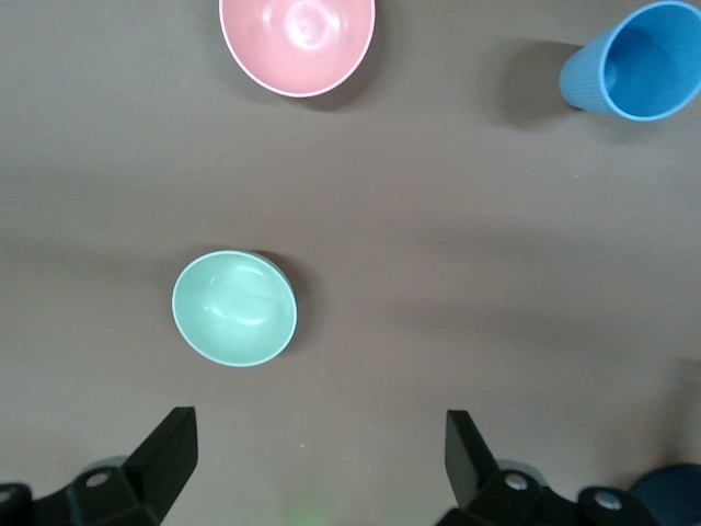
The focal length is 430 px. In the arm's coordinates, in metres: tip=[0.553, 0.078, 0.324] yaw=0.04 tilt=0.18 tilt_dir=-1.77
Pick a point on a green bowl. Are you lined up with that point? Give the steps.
Green bowl: at (234, 307)
Going straight down, the gripper lands at: (352, 235)
Offset right in the picture ~ -0.141 m
Offset up in the picture ~ -0.085 m
Picture right, in the arm's axes = (cos(yaw), sin(yaw)) = (cos(0.04), sin(0.04)) = (0.999, 0.040)
Picture up, in the arm's axes = (-sin(yaw), cos(yaw)) = (-0.040, 0.999)
Move = offset right * picture right + offset up * picture up = -0.141 * (0.999, 0.040) + (-0.085) * (-0.040, 0.999) = (-0.137, -0.091) m
Target = tip + move = (0.553, 0.078) + (-0.137, -0.091) = (0.416, -0.013) m
Length of the move = sqrt((-0.137)**2 + (-0.091)**2) = 0.164 m
Lined up (within 0.02 m)? 0.164 >= 0.02, so no
